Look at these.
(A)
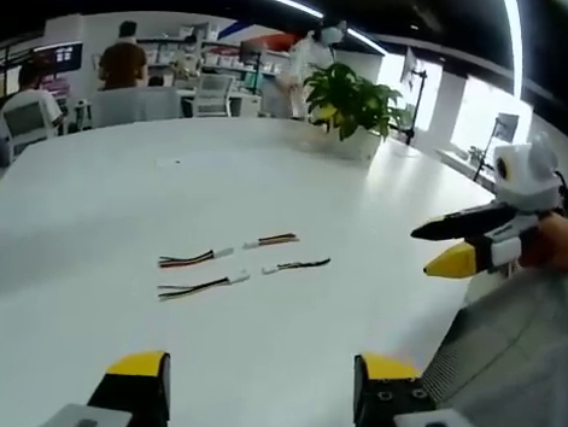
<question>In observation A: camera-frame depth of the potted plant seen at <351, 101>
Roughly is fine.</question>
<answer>~764mm</answer>
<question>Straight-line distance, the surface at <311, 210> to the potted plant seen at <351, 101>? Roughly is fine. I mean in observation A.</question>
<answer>~508mm</answer>
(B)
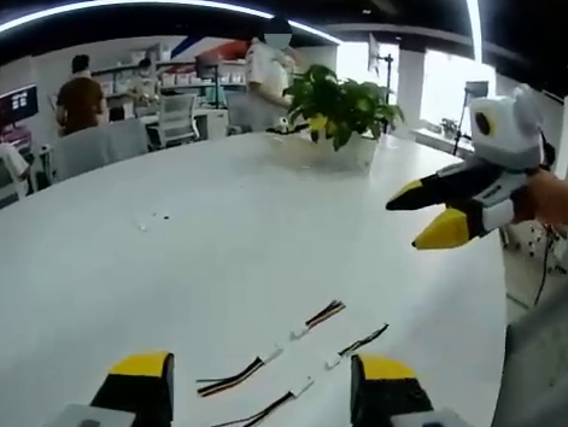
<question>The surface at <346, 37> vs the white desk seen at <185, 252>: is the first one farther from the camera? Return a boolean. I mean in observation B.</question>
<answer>True</answer>
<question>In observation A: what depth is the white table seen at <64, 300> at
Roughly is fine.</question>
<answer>~181mm</answer>
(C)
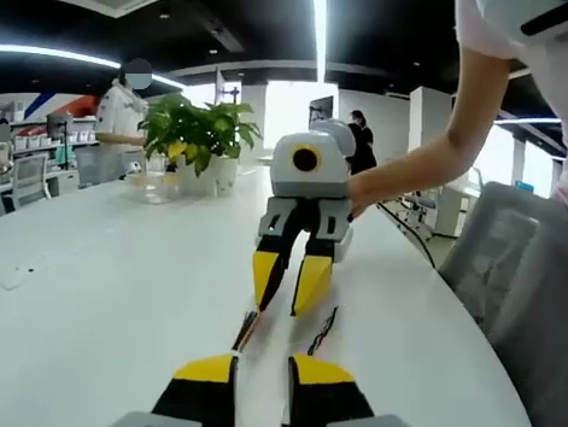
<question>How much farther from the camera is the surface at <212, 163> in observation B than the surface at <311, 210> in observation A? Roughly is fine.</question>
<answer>340mm</answer>
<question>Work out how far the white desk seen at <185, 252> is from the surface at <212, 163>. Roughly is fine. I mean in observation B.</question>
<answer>~491mm</answer>
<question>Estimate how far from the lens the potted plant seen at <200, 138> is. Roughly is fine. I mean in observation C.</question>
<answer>~684mm</answer>
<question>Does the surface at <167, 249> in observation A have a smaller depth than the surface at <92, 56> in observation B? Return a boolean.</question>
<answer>True</answer>
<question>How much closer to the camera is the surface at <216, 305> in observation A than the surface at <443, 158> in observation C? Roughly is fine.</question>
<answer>91mm</answer>
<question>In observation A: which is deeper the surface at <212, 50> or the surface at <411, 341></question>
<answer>The surface at <212, 50></answer>
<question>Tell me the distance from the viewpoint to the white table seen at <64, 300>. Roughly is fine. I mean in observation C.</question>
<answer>~191mm</answer>
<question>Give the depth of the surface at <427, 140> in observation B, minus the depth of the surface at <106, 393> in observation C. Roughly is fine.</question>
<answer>2888mm</answer>
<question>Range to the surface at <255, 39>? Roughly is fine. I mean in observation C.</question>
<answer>~3738mm</answer>
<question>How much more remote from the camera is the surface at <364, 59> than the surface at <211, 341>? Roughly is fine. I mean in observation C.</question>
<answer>~3731mm</answer>
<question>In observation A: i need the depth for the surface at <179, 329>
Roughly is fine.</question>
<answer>~200mm</answer>
